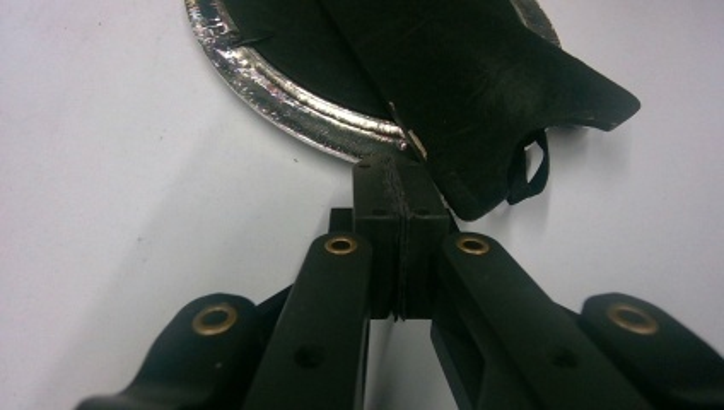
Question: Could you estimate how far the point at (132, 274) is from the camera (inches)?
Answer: 4in

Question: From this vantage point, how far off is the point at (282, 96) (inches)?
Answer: 5in

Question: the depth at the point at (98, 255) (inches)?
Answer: 4in

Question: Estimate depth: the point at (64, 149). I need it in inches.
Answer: 5in

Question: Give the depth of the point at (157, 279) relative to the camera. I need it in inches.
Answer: 4in

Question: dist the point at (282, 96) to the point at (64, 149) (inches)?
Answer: 3in

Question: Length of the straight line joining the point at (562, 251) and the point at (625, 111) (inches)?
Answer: 2in

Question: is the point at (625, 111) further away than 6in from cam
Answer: no

